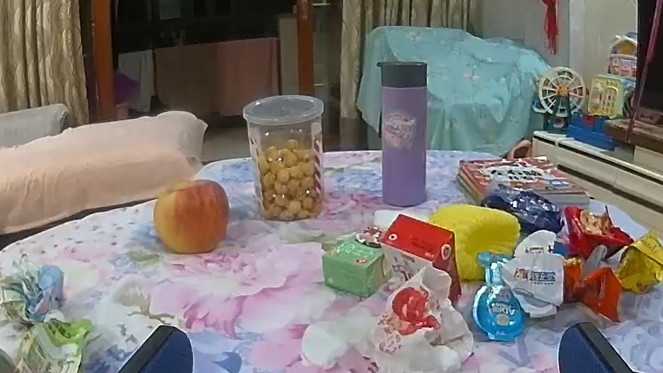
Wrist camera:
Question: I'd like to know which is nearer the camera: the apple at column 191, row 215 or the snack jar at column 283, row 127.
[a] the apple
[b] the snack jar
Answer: [a] the apple

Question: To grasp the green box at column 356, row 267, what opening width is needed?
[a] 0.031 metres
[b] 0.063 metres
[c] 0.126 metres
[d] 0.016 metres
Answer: [b] 0.063 metres

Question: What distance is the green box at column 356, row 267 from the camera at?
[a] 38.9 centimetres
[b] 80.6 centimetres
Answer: [a] 38.9 centimetres

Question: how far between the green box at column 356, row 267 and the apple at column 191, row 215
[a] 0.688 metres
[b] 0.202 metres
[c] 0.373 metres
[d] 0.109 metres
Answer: [b] 0.202 metres

